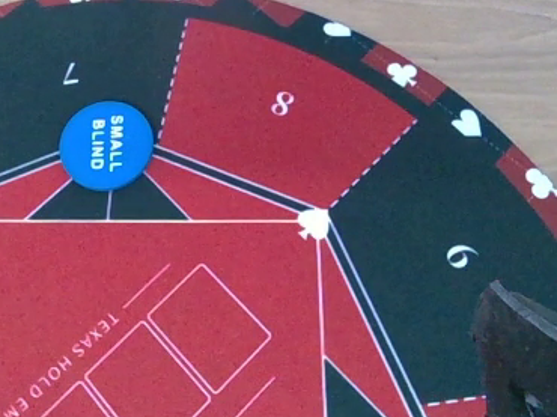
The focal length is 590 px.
> Work out how much the end effector should move sideways and vertically to point at the all-in triangle near <351, 348>.
Adjust 6.8 centimetres to the right and 12.7 centimetres down.
> How far ahead of the fingertips is the all-in triangle near <351, 348>, measured along the gripper's pointing direction?
That'd be 11.6 centimetres.
